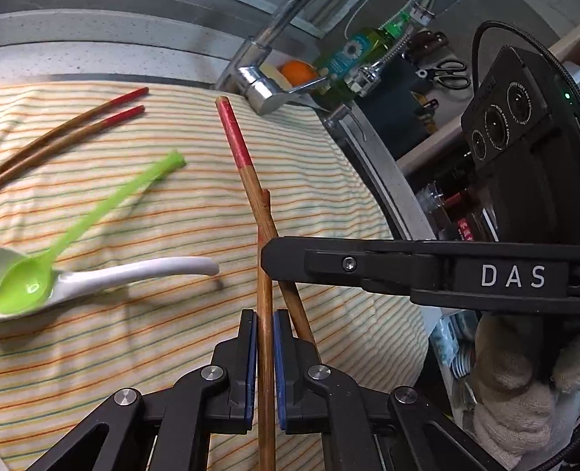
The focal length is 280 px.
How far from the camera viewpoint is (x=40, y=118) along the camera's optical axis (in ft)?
0.463

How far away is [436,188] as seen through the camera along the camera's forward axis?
21.35 inches

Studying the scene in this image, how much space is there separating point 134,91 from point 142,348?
0.227m

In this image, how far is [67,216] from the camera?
0.138 meters

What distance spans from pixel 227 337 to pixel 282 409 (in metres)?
0.115

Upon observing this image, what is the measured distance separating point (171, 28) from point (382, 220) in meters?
0.423

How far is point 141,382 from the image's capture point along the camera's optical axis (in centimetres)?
12.6

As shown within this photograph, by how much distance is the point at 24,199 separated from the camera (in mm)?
119

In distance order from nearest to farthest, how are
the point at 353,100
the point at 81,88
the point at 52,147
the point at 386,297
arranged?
the point at 52,147
the point at 81,88
the point at 386,297
the point at 353,100

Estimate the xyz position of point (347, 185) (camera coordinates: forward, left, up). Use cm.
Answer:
(36.4, -7.6, 6.6)

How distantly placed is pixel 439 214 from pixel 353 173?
0.308 meters

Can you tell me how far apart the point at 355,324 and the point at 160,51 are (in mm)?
453

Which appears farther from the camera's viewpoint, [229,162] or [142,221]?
[229,162]

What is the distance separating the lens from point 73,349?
0.360 ft

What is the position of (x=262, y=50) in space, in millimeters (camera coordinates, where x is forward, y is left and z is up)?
(289, 29, 225)

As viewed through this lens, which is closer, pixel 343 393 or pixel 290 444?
pixel 343 393

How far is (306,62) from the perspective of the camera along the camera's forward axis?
1.754ft

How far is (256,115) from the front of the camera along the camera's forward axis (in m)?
0.319

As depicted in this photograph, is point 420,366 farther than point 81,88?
Yes

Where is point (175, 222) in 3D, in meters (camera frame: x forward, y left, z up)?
(0.187, 0.081, 0.009)

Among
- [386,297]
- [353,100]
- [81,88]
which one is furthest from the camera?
[353,100]

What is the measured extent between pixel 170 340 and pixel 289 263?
9.4cm

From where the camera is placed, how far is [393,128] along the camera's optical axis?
1.864ft
